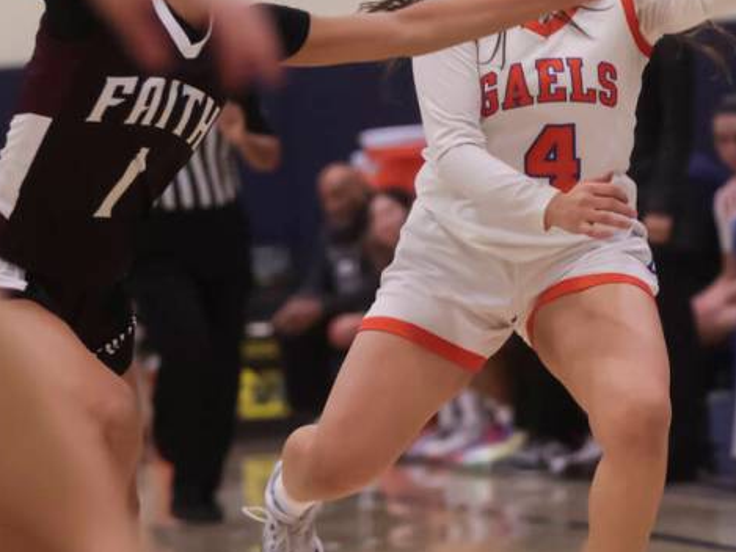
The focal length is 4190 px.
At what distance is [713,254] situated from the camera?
18742mm

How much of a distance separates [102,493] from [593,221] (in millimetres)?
4451

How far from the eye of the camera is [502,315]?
8584 mm

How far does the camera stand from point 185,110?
780 cm

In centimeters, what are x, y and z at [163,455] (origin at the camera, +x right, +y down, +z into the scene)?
(-78, 69, 1607)

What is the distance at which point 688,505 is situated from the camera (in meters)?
15.7

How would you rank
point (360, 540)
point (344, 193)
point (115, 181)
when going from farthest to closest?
point (344, 193) → point (360, 540) → point (115, 181)

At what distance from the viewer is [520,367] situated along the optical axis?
66.0 feet

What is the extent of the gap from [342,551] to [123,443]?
18.8 ft

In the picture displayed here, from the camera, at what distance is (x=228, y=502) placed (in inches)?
696

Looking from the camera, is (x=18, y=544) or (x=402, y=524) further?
(x=402, y=524)

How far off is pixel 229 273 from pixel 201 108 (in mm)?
7729

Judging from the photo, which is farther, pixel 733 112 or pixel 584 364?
pixel 733 112

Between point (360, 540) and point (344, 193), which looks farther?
point (344, 193)

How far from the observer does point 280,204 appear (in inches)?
1047

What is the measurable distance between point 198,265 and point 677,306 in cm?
226

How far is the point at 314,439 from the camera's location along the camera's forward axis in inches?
342

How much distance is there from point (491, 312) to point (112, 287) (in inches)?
30.6

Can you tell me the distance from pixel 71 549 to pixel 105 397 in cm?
454

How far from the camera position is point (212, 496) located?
1578 centimetres

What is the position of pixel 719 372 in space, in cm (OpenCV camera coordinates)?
(158, 43, 1878)

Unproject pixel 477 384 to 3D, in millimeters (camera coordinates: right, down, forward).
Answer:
(542, 538, 20643)

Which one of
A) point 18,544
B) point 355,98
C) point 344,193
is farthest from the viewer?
point 355,98
